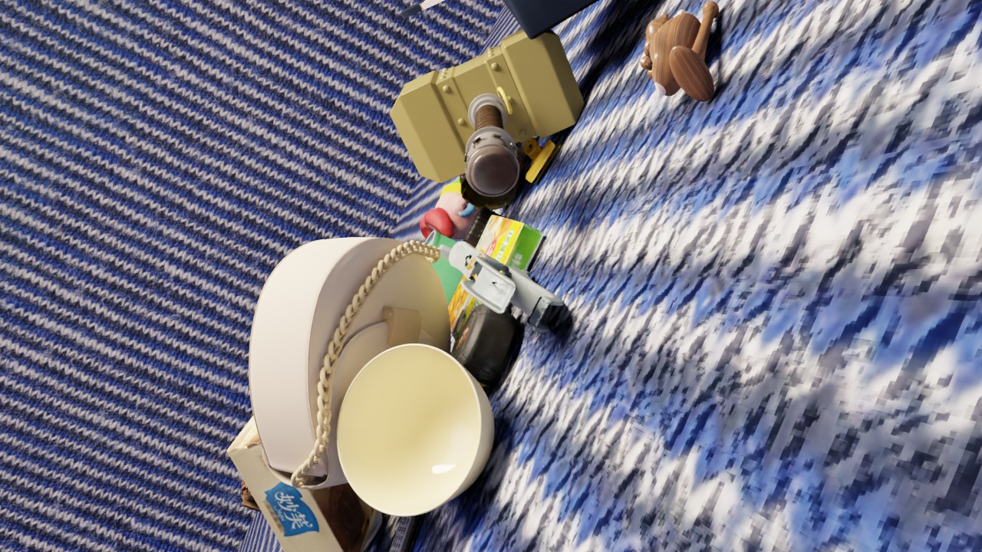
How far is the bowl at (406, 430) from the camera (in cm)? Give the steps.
Edge pixels: (412, 344), (412, 516)
Real span ≈ 12.8 cm
Span in the image = 516 - 344 = 172 px
Focal length ≈ 700 px
Distance = focal length · real span / span in the image = 700 · 12.8 / 172 = 52.1 cm
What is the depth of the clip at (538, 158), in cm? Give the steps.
Edge pixels: (535, 137), (535, 183)
Real span ≈ 5.0 cm
Span in the image = 183 - 137 = 46 px
Distance = focal length · real span / span in the image = 700 · 5.0 / 46 = 76.1 cm
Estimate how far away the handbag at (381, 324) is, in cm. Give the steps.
Edge pixels: (342, 238), (342, 484)
Real span ≈ 21.7 cm
Span in the image = 484 - 238 = 246 px
Distance = focal length · real span / span in the image = 700 · 21.7 / 246 = 61.7 cm
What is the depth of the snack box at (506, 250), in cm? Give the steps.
Edge pixels: (517, 221), (454, 335)
Real span ≈ 13.2 cm
Span in the image = √((517 - 454)² + (335 - 221)²) = 130 px
Distance = focal length · real span / span in the image = 700 · 13.2 / 130 = 71.1 cm
